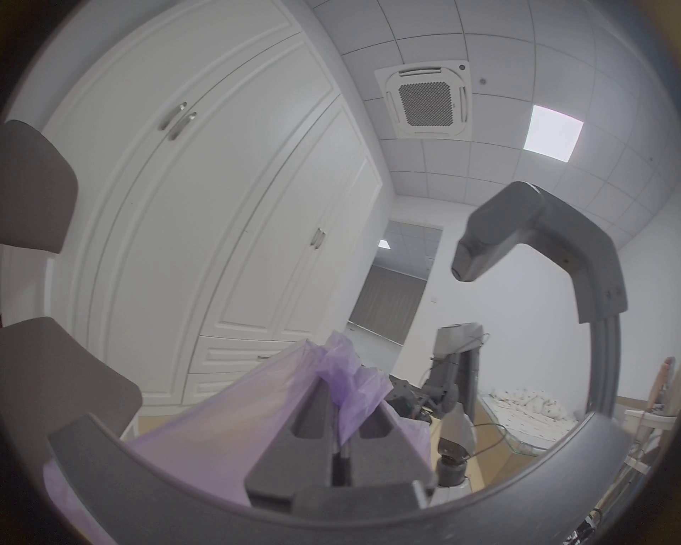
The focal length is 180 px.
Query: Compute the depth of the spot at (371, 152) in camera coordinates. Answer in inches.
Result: 83.5 in
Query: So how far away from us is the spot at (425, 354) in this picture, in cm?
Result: 220.5 cm
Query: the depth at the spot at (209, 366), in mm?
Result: 633 mm
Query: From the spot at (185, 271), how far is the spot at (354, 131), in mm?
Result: 1133 mm
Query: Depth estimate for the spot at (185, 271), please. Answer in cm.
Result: 49.2 cm
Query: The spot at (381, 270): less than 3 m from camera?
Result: no
